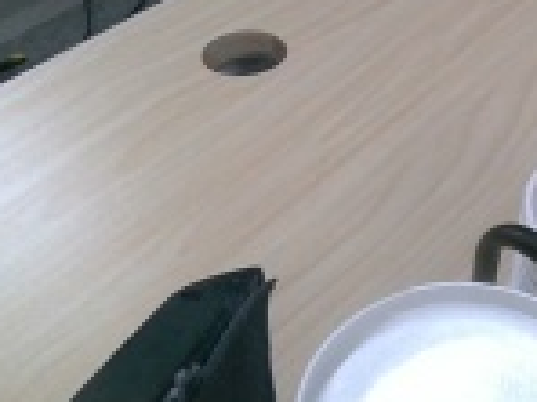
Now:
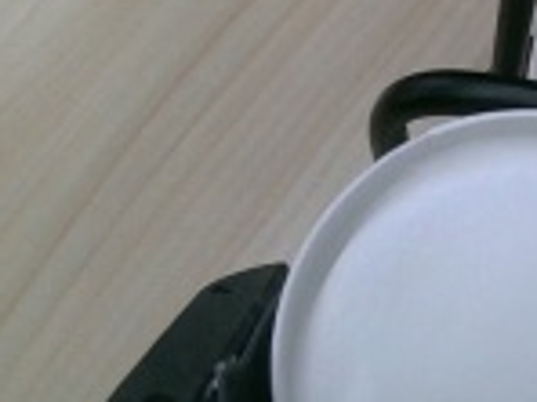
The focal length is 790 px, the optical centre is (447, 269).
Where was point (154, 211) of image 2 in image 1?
out of view
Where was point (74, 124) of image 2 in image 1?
hidden
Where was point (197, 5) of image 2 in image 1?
hidden
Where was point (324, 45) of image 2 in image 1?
[346, 319]
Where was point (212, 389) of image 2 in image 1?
on the gripper
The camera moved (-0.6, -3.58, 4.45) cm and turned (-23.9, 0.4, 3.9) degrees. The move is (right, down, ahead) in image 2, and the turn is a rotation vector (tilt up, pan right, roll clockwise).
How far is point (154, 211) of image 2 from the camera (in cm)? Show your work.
Same point in image 1: out of view, so can't triangulate
Depth by eye ≈ 24.5 cm
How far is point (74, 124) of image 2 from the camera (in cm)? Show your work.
Same point in image 1: hidden, so can't triangulate
Depth by eye ≈ 25.4 cm
